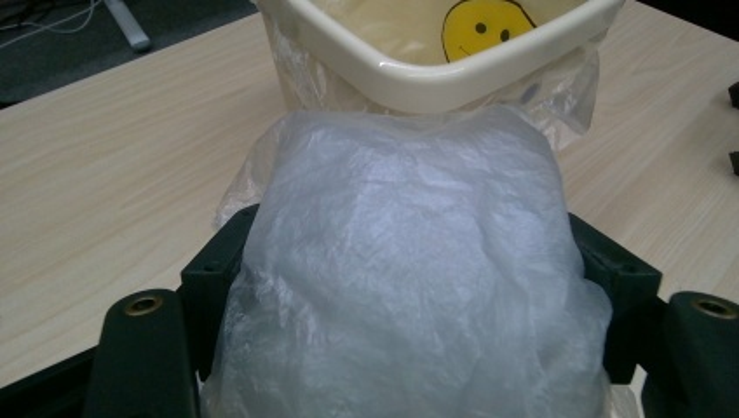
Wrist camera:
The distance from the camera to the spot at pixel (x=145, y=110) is 34.0 cm.
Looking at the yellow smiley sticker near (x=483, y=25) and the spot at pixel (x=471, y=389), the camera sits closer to the spot at pixel (x=471, y=389).
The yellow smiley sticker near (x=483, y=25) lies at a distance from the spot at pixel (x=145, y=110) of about 29.7 cm.
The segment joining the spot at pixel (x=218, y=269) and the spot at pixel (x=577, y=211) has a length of 28.1 cm.
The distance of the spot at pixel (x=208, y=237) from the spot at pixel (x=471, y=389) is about 24.2 cm.
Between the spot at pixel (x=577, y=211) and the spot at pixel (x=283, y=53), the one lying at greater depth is the spot at pixel (x=577, y=211).
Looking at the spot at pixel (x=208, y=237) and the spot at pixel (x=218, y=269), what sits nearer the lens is the spot at pixel (x=218, y=269).
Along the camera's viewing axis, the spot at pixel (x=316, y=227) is 7.4 cm out.
